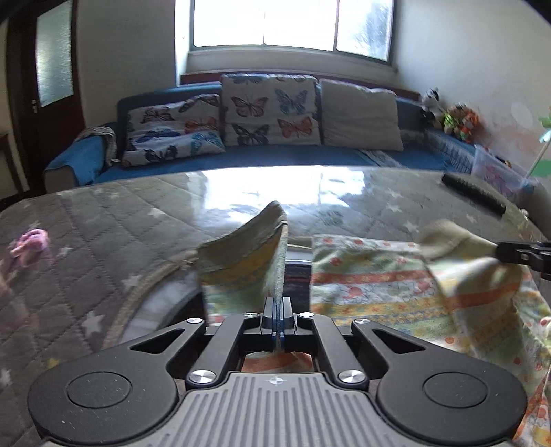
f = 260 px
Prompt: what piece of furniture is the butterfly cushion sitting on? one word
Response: sofa

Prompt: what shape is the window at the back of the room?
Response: it's a wide rectangle.

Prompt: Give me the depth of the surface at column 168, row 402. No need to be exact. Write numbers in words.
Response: Five centimetres

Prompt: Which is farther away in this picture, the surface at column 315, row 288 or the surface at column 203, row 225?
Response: The surface at column 203, row 225

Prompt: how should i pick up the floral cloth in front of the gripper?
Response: pinch it gently by an edge and lift slowly so it doesn't snag or bunch up.

